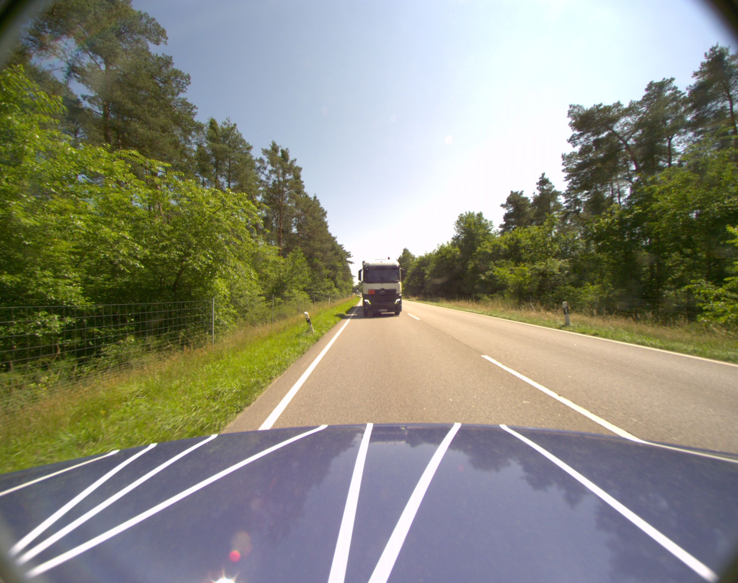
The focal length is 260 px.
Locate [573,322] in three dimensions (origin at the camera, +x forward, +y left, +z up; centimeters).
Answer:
(1151, -904, -127)

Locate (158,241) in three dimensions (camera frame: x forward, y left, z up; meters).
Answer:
(10.18, 8.33, 2.07)

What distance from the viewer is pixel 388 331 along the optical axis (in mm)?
10714

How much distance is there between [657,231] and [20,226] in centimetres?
2673

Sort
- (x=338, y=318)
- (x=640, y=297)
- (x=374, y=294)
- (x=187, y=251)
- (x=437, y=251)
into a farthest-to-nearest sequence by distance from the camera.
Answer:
1. (x=437, y=251)
2. (x=640, y=297)
3. (x=374, y=294)
4. (x=338, y=318)
5. (x=187, y=251)

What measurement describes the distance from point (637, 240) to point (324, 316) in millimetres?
24155

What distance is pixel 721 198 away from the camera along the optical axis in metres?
13.6

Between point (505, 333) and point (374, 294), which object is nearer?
point (505, 333)

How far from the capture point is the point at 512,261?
29.6 m

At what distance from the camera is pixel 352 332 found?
1086 cm

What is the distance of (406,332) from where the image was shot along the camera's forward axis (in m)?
10.4

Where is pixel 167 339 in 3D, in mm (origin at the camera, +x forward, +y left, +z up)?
(8797, 6875, -1520)

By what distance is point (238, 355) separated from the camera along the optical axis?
23.4 feet

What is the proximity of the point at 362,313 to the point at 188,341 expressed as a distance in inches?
482

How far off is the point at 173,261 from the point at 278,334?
4424mm

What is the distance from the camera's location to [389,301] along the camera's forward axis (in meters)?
17.4

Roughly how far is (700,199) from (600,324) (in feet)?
38.6

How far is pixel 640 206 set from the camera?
672 inches

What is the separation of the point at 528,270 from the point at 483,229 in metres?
10.1

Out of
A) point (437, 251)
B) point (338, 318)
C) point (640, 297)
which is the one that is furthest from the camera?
point (437, 251)

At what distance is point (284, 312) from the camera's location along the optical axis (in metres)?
20.1

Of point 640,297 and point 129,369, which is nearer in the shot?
point 129,369
